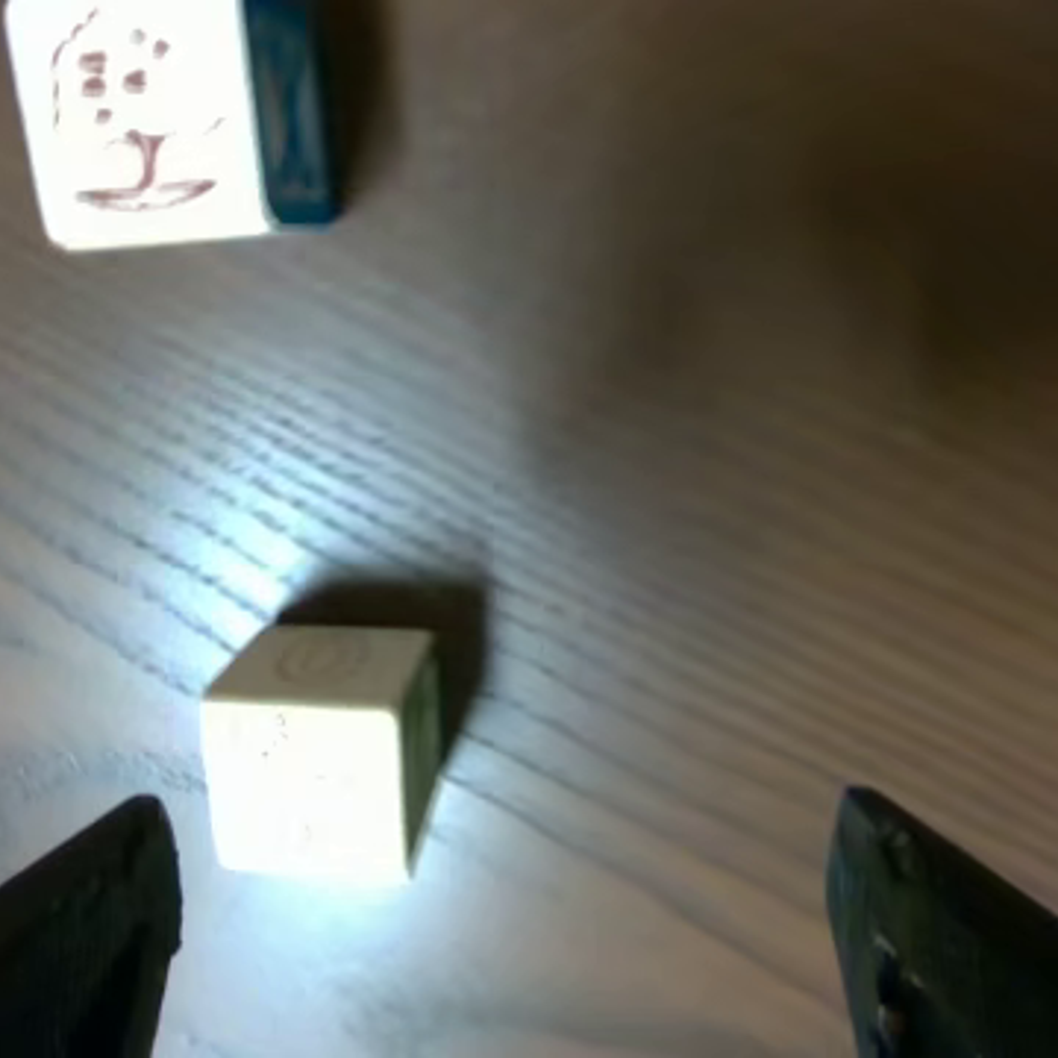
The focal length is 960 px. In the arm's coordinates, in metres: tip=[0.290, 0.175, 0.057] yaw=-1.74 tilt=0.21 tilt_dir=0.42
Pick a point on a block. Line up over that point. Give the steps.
Block: pixel (321, 709)
Going straight down, the gripper lands at: (536, 631)
Offset right in the image ≈ -0.029 m
Offset up in the image ≈ -0.003 m
Image right, in the arm's axes = (cos(yaw), sin(yaw)) = (cos(-1.74), sin(-1.74)) = (-0.168, -0.986)
Image up, in the arm's axes = (-sin(yaw), cos(yaw)) = (0.986, -0.168)
Move = offset right * image right + offset up * image up = -0.029 * (-0.168, -0.986) + (-0.003) * (0.986, -0.168) = (0.002, 0.029) m
Target = tip + move = (0.290, 0.175) + (0.002, 0.029) = (0.292, 0.204) m
Length of the move = sqrt(0.002^2 + 0.029^2) = 0.029 m
Already lined up (within 0.02 m)? 0.029 >= 0.02, so no
